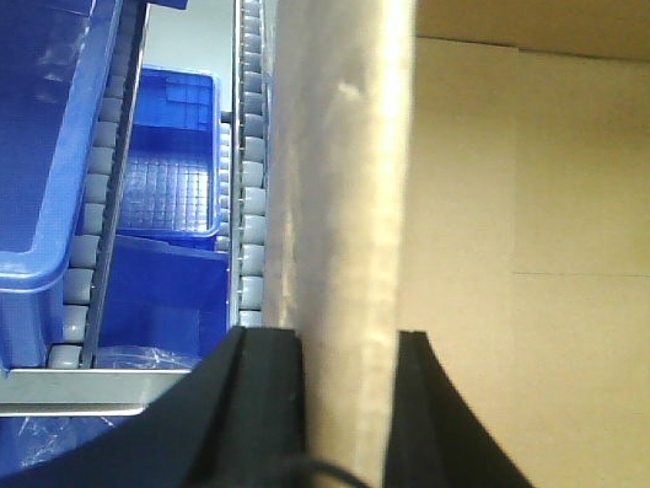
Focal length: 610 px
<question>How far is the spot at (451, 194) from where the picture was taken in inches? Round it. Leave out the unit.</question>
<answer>14</answer>
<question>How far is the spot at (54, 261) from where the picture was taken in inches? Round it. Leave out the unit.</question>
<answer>14</answer>
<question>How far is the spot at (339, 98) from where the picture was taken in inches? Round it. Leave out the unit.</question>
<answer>4</answer>
